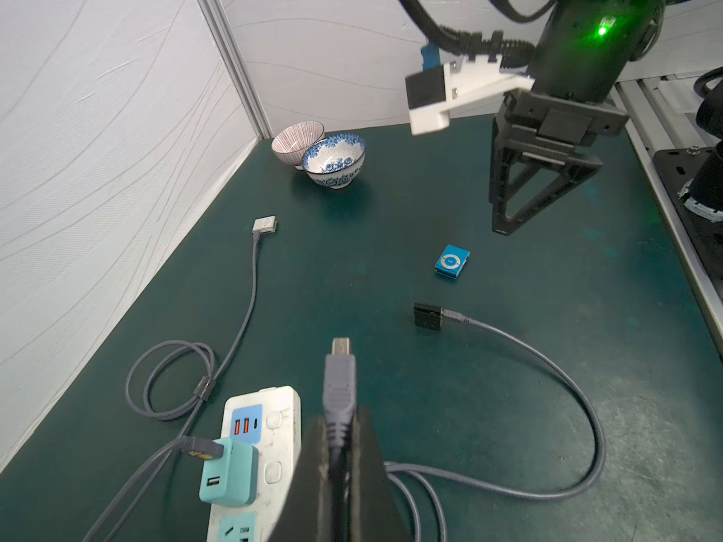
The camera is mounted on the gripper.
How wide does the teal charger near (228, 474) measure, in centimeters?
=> 4.6
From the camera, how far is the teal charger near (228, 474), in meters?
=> 0.237
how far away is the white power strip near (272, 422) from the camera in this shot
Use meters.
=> 0.299
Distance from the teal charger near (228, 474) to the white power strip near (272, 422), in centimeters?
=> 6.7
